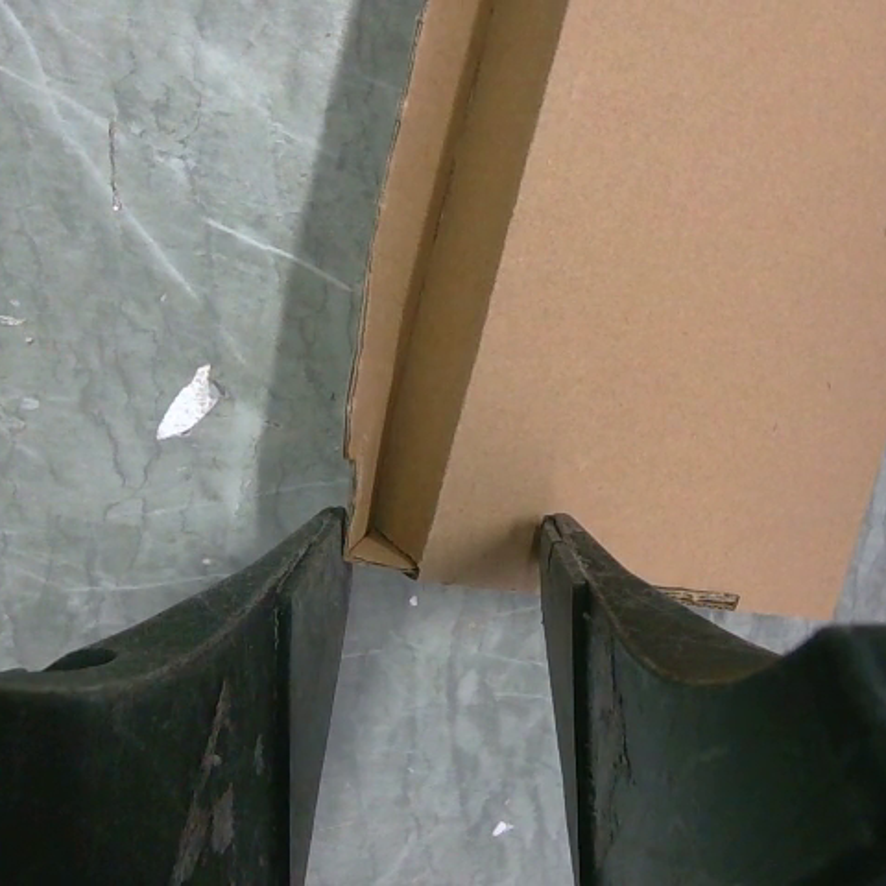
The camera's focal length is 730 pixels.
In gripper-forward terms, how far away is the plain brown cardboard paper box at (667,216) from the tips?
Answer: 47mm
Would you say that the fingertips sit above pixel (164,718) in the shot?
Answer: yes
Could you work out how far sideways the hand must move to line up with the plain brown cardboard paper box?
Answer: right by 43mm
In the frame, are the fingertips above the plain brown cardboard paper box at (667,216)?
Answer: no
